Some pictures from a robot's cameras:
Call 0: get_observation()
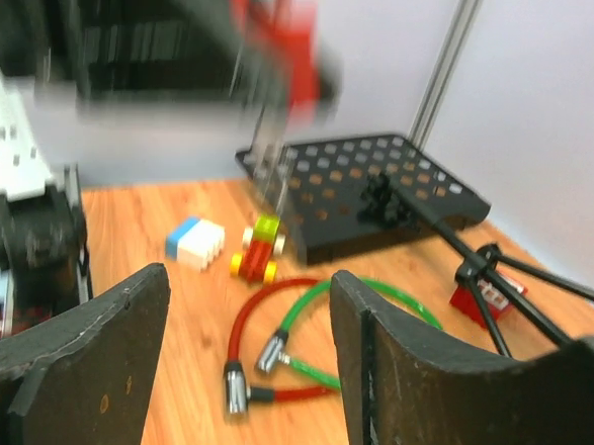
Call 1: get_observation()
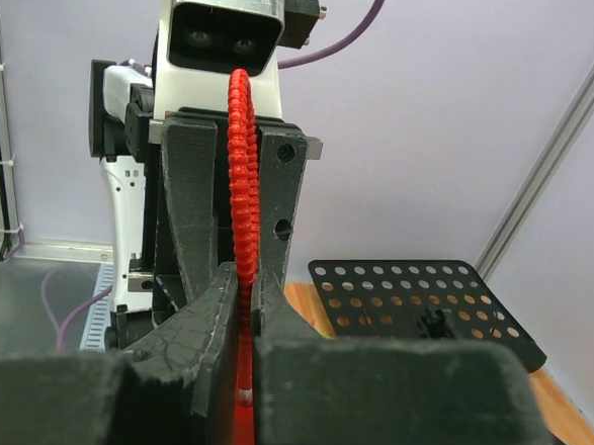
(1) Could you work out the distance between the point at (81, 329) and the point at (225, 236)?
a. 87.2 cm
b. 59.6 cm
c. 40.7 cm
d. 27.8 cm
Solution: b. 59.6 cm
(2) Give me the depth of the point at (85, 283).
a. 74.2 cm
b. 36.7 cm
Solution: a. 74.2 cm
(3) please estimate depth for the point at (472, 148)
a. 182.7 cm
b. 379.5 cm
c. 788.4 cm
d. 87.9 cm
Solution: d. 87.9 cm
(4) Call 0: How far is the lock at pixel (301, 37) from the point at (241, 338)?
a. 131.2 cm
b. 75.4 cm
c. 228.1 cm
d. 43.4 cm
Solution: d. 43.4 cm
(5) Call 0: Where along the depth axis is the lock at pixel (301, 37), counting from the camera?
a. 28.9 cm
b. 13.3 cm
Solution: b. 13.3 cm
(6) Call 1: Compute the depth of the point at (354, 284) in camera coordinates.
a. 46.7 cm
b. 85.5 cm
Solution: b. 85.5 cm
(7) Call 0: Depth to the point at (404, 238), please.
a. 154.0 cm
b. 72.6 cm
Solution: b. 72.6 cm
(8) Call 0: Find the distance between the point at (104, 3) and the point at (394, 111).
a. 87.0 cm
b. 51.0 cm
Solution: a. 87.0 cm
